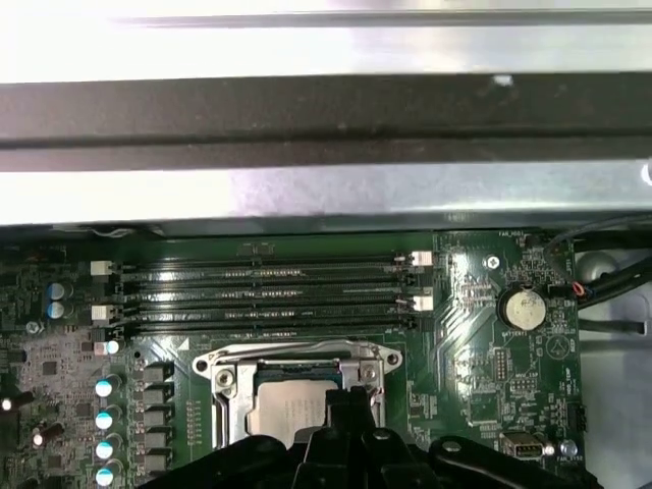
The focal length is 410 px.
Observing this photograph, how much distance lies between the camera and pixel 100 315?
180 millimetres

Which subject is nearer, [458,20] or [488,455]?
[488,455]

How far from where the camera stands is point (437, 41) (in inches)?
9.19

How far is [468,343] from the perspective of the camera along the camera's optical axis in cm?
20.2

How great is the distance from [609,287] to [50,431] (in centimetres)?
29.0

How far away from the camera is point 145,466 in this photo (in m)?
0.190

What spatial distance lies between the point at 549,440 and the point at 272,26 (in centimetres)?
26.5

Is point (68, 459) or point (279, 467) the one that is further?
point (68, 459)

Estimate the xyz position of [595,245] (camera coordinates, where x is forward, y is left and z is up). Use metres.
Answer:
(0.220, -0.149, 0.002)

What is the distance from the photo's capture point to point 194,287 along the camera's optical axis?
198 mm

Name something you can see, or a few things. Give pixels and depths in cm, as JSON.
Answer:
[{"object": "chip", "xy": [287, 409], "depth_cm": 19.1}]

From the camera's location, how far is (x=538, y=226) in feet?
0.646

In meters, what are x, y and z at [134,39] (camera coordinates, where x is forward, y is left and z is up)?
(0.227, 0.107, 0.119)

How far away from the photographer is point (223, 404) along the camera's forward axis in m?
0.193

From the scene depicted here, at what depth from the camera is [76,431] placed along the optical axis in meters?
0.195

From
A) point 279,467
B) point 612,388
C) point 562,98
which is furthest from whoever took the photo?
point 612,388

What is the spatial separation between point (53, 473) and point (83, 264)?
10.2cm

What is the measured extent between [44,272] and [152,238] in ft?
0.185
